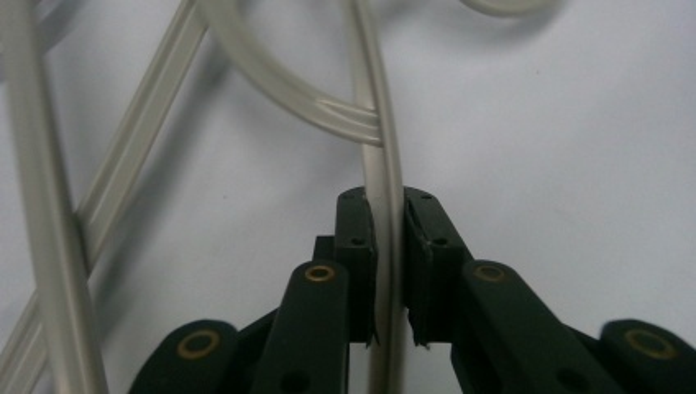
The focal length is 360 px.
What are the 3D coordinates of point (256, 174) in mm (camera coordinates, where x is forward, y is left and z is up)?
(118, 30, 7)

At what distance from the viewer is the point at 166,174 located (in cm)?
11.6

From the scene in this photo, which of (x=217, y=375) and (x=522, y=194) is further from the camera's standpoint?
(x=522, y=194)

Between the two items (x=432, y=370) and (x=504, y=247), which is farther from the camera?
(x=504, y=247)

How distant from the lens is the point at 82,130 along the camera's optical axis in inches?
4.62

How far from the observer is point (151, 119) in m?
0.10

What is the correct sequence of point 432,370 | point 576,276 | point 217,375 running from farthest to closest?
point 576,276 → point 432,370 → point 217,375

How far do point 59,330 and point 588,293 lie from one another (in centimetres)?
15.1

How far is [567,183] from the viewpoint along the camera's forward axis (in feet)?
0.41

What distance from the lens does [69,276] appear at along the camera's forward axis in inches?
3.34

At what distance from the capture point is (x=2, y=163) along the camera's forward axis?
0.10m

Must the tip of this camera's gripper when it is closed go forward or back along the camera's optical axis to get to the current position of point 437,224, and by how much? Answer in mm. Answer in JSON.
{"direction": "back", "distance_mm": 30}

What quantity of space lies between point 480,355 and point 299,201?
7.1 cm

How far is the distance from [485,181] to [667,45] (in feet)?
0.31

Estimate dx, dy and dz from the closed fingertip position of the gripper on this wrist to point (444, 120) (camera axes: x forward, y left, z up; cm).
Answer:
(1.3, -2.4, 3.5)

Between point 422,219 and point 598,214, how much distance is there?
7.8 cm

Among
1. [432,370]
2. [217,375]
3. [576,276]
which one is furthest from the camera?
[576,276]

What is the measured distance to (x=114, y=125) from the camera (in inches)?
4.65

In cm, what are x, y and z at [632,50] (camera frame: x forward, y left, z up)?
(13.6, -11.0, 5.7)

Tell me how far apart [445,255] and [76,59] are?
13.7 centimetres

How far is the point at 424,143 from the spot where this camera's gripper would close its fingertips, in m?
0.03

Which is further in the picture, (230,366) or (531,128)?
(531,128)

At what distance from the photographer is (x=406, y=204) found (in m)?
0.10

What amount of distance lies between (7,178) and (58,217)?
0.109 feet

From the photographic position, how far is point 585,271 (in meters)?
0.12

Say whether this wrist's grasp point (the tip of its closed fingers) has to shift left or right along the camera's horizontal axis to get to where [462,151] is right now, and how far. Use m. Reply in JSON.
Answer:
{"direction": "right", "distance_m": 0.030}

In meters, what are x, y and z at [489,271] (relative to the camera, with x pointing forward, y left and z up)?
(0.073, -0.029, -0.015)
